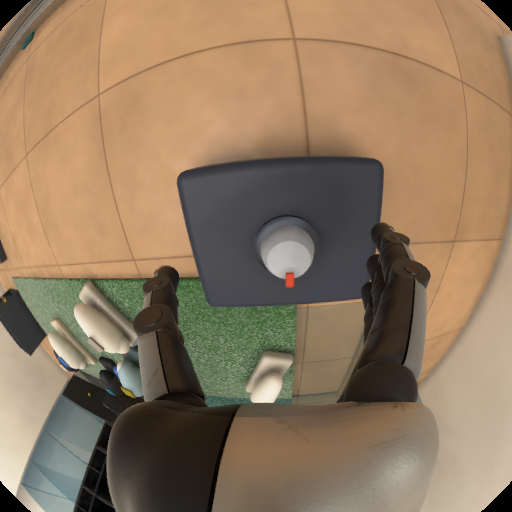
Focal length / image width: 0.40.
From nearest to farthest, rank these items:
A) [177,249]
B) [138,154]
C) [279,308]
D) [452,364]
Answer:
[138,154], [177,249], [279,308], [452,364]

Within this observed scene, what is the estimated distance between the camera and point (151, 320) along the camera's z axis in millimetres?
85

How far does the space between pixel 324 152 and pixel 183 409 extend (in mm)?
291

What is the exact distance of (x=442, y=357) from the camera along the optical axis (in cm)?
47.4

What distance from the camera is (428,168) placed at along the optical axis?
22.7cm

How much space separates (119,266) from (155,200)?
178mm

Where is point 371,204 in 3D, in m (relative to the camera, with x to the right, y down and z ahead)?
(0.119, -0.053, 0.184)

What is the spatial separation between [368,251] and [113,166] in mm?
397

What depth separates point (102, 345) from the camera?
33.5 cm

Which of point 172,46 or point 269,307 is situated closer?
point 172,46

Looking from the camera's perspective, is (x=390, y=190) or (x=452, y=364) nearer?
(x=390, y=190)

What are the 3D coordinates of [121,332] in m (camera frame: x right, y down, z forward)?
(-0.320, 0.182, 0.393)

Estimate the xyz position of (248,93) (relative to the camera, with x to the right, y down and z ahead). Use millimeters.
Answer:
(-10, -213, 210)

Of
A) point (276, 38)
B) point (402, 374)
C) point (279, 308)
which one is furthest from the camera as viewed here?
point (279, 308)

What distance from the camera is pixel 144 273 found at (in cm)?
36.1

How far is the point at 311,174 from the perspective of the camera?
17.7cm

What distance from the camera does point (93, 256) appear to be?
35.4 centimetres

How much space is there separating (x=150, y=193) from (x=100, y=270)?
242mm

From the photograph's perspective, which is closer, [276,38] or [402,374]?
[402,374]

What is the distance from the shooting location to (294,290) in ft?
0.791

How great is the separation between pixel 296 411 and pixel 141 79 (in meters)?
0.384

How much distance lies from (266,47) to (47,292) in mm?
874

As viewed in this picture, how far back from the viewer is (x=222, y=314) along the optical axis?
14.82 inches
